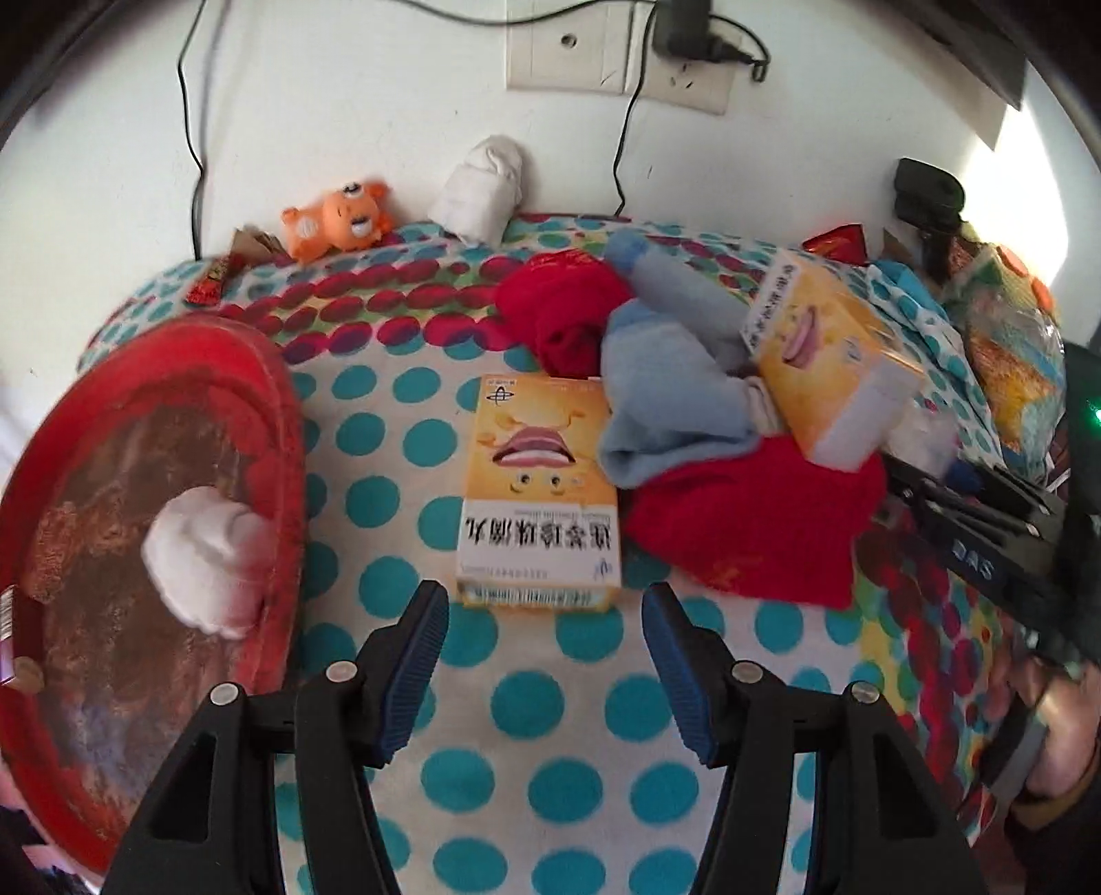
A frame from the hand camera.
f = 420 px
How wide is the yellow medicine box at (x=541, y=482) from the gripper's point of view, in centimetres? around 5.0 centimetres
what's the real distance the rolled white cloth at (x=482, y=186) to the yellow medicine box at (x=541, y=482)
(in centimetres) around 22.3 centimetres
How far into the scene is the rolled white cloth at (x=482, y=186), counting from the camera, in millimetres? around 235 millimetres
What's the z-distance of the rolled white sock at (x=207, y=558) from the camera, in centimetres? around 10.2 centimetres
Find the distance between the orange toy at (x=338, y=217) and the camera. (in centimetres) around 24.0 centimetres
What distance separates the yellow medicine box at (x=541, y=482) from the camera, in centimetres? around 13.9 centimetres
